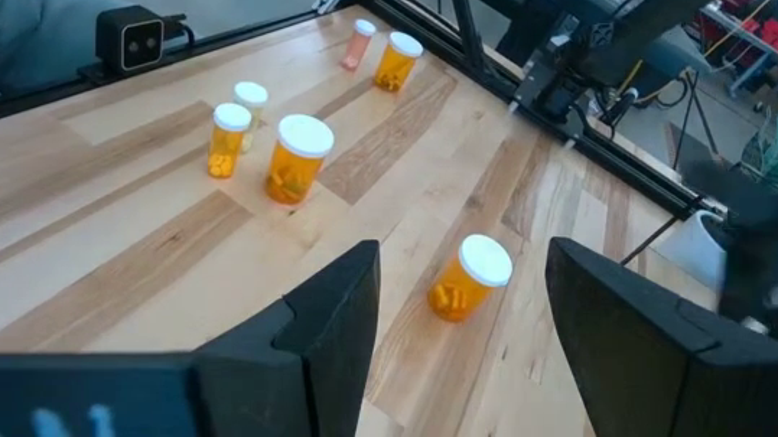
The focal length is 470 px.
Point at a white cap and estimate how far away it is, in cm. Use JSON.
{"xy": [305, 134], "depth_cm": 37.0}
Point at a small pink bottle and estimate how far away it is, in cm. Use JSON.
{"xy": [365, 28], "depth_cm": 58.9}
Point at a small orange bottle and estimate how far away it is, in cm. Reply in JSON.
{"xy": [478, 271], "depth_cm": 35.3}
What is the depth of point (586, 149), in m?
0.75
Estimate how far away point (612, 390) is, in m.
0.07
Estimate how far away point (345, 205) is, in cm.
43.3
